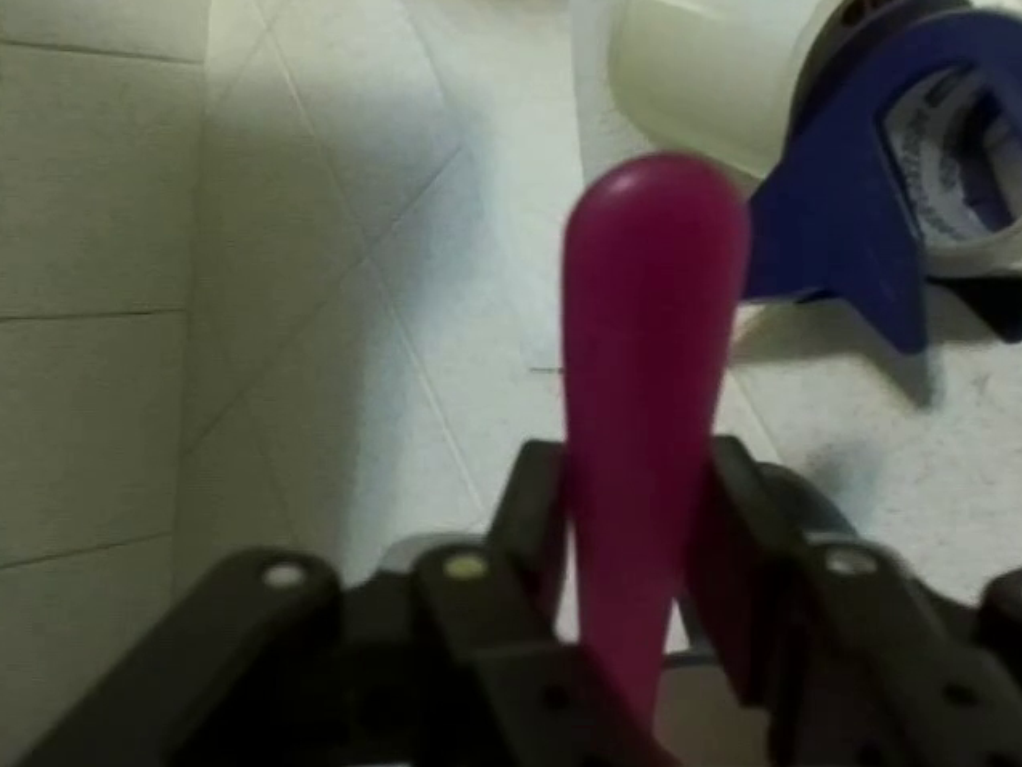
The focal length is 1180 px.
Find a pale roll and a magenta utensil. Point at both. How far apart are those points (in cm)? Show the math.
Pale roll: at (711, 36), depth ≈ 26.3 cm
Magenta utensil: at (658, 284), depth ≈ 13.9 cm
Difference in the image plane ≈ 7.7 cm
Depth difference = 26.3 − 13.9 = 12.4 cm
Total distance = √(difference in the image plane² + depth difference²) = √(7.7² + 12.4²) = 14.6 cm
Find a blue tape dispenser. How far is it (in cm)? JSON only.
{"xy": [847, 201], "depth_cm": 23.7}
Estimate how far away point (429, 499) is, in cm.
42.4
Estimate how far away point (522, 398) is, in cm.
38.6
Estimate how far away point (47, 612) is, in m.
0.528
